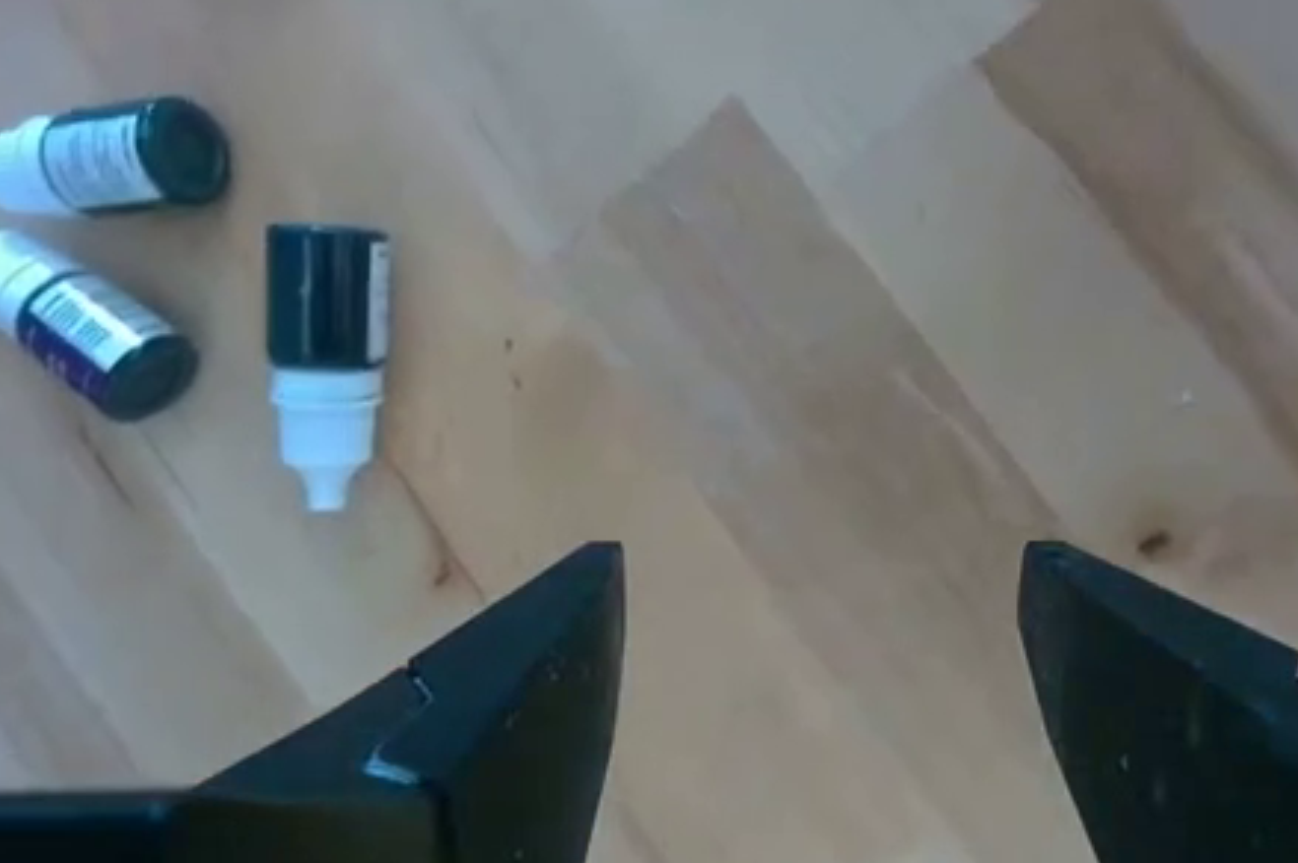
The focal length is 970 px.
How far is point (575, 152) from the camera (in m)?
0.16
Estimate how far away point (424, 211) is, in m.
0.16
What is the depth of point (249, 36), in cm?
16.8
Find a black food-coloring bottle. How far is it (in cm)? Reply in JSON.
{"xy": [90, 332], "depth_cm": 16.4}
